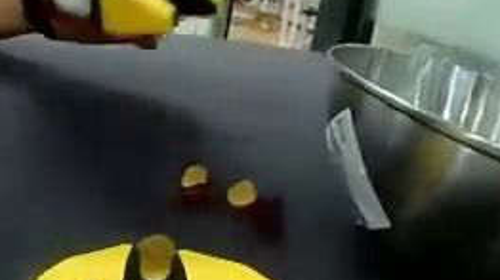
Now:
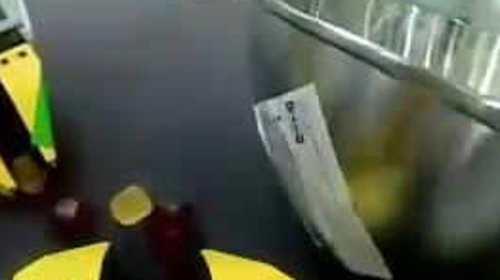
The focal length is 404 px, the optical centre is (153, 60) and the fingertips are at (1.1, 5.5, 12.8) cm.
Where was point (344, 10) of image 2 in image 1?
[395, 71]
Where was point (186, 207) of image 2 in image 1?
[276, 199]
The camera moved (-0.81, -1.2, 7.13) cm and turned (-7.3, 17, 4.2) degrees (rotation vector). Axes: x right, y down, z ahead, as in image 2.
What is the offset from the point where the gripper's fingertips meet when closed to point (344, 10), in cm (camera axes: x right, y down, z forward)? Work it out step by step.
Match in image 1: (395, 71)
Lens distortion: too large to triangulate
Estimated depth ≈ 16.2 cm
Right of the camera ≈ 8.3 cm
Down from the camera ≈ -2.2 cm
Offset = (right, down, depth) − fingertips = (8.3, -2.2, 16.2) − (1.1, 5.5, 12.8) = (7.2, -7.7, 3.4) cm
Is that point where the fingertips would close? no
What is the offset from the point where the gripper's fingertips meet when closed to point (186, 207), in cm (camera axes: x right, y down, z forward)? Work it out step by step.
Match in image 1: (276, 199)
Lens distortion: noticeable, but triangulation still works here
Corrected for the turn = (276, 199) rotated by (7.3, -17, -4.2) degrees = (158, 134)
Shift in y = 134 − 207 = -73 px
Pixels from centre = 134 − 60 = 74 px
Depth = (focal length × move down − pixels from centre × move ahead) ÷ shift = (404 × (-1.2) − 74 × 7.13) ÷ (-73) = (-484.8 − 527.62) ÷ (-73) = -1012.42 ÷ (-73) = 13.9 cm
Right of the camera ≈ 1.2 cm
Down from the camera ≈ 5.3 cm
Offset = (right, down, depth) − fingertips = (1.2, 5.3, 13.9) − (1.1, 5.5, 12.8) = (0.1, -0.2, 1.1) cm
Is that point where the fingertips would close? maybe
